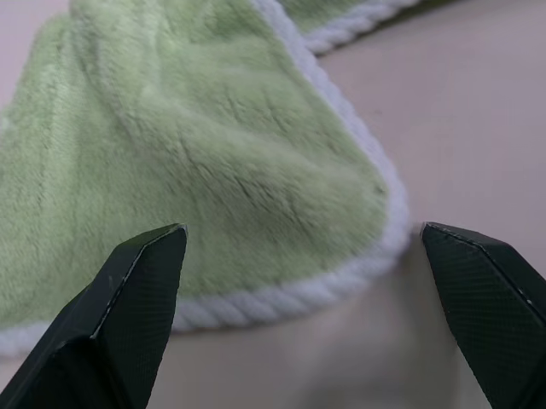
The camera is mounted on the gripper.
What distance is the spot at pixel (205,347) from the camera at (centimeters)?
About 9.5 cm

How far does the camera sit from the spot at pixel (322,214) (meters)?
About 0.101 m

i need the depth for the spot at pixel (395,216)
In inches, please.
About 4.0 in

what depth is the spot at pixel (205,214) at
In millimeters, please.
About 107 mm

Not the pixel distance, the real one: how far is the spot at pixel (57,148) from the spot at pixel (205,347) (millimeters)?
About 113 mm

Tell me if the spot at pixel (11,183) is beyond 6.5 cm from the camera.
Yes

